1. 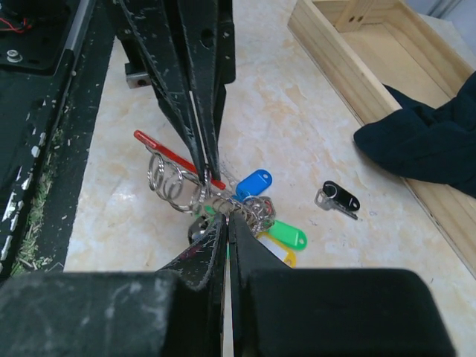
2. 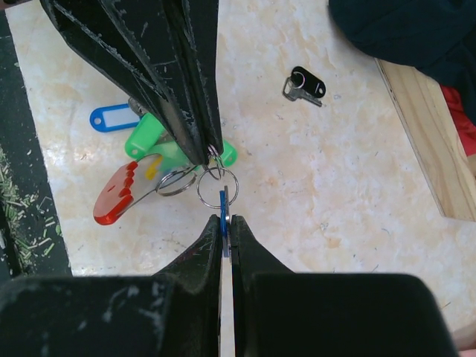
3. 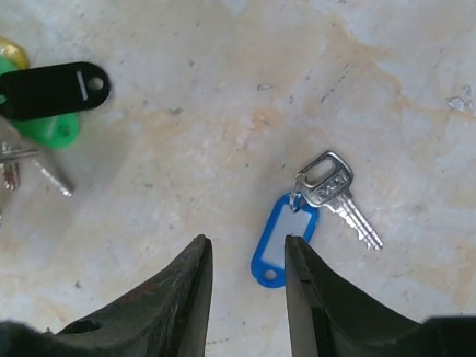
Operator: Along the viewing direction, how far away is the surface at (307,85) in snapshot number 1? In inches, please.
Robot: 16.6 in
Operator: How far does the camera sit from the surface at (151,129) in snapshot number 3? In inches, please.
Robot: 8.0 in
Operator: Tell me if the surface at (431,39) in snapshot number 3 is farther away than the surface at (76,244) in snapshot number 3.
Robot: nope
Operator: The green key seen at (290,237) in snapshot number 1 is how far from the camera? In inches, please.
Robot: 11.3 in
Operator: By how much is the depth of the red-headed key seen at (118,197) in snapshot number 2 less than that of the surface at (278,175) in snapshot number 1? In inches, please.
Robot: 6.4 in
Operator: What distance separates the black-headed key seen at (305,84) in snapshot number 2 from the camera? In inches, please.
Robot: 12.7 in
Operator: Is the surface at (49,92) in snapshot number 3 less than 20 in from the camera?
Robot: yep
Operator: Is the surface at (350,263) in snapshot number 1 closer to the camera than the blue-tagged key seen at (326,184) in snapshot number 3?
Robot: nope
